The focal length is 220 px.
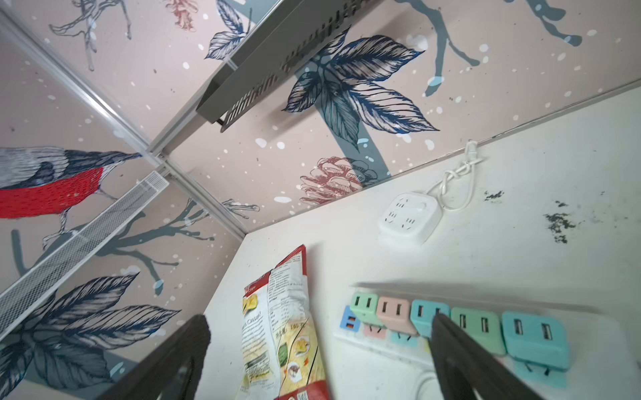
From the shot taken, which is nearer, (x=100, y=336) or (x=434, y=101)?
(x=434, y=101)

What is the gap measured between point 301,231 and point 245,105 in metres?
0.36

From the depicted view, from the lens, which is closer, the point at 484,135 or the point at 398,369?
the point at 398,369

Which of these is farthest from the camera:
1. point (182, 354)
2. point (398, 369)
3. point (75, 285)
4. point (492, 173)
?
point (75, 285)

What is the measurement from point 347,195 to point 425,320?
0.47m

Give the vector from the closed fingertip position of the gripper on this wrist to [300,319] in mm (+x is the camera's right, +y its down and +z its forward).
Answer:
(-31, 148, 293)

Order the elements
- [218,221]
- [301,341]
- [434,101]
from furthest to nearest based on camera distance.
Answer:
[218,221]
[434,101]
[301,341]

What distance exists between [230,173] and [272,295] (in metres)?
0.47

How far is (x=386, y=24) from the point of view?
1.401 ft

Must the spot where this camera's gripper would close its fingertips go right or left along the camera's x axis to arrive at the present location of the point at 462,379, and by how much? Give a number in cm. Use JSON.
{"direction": "right", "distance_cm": 4.9}

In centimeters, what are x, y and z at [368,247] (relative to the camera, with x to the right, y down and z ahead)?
(10.1, 10.0, 46.7)

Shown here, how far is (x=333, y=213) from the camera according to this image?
2.061 ft

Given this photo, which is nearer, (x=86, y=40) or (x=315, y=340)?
(x=315, y=340)

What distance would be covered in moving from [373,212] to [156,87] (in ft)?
2.19

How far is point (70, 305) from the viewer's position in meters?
0.53

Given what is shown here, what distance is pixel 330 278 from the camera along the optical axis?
0.47 metres

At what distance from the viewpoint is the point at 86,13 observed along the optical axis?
1.757 feet

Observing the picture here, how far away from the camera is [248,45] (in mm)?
447

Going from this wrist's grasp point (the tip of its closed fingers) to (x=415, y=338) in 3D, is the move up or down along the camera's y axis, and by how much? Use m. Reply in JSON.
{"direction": "down", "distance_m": 0.114}

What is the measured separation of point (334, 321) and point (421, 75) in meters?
0.48

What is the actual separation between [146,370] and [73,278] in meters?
0.74

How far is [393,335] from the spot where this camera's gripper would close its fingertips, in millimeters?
254

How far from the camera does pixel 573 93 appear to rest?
16.45 inches

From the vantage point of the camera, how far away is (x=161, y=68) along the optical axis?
584 millimetres

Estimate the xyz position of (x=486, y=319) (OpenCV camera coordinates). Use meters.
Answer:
(0.158, 0.109, 0.212)

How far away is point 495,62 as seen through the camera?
421mm

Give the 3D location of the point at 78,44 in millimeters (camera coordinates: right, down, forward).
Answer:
(-629, -373, 586)
